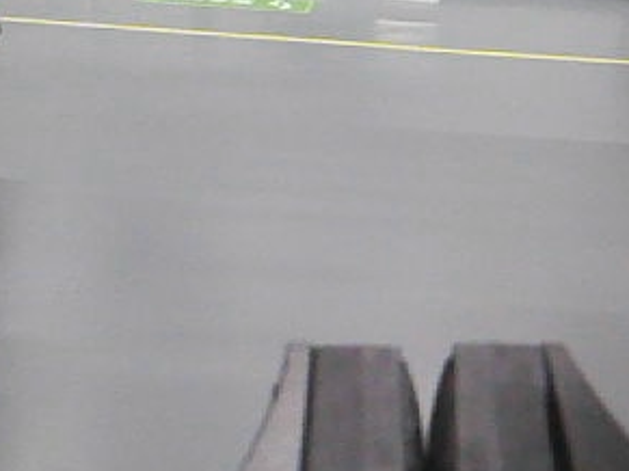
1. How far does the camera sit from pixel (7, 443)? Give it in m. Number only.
1.71
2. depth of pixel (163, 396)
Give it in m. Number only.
1.83
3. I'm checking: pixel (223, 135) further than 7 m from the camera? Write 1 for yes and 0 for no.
0
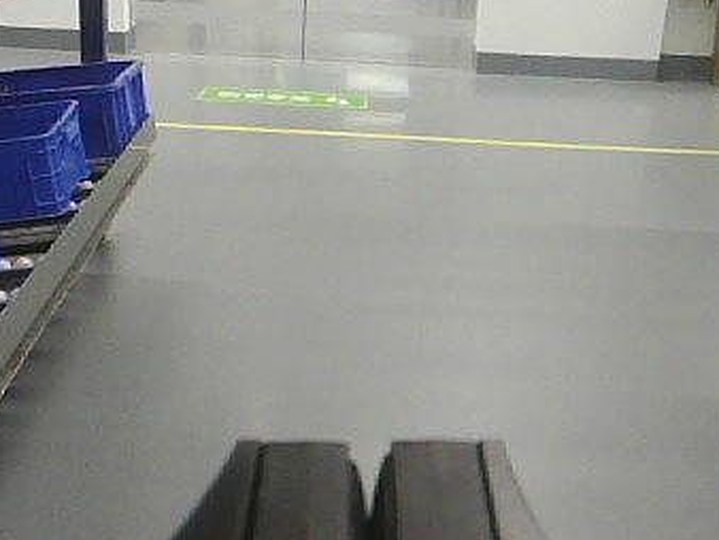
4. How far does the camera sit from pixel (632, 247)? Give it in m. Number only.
2.98
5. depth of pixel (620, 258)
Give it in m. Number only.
2.89
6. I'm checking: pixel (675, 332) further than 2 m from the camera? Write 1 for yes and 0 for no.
1
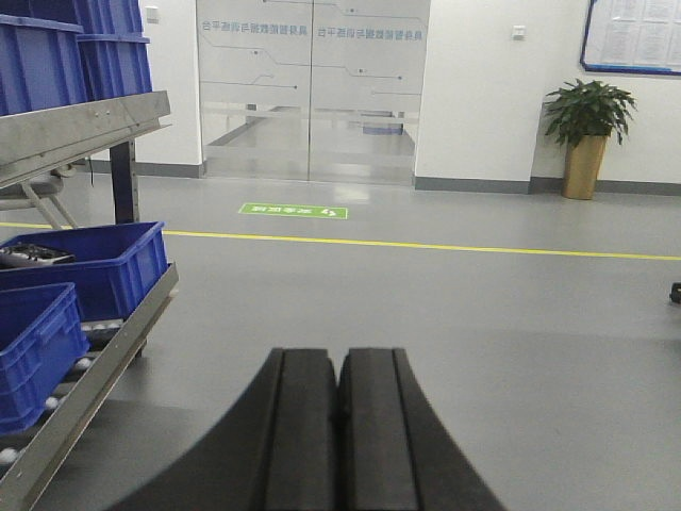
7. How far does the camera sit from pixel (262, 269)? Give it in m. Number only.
2.58
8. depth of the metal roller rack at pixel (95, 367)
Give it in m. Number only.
1.12
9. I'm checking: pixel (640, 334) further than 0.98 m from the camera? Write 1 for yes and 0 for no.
1
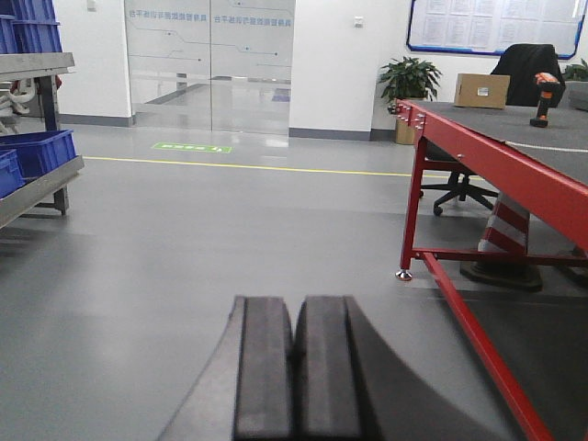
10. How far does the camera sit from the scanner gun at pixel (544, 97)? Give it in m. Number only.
1.58
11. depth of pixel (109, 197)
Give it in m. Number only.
2.92
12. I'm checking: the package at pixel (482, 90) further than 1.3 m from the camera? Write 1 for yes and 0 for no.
1
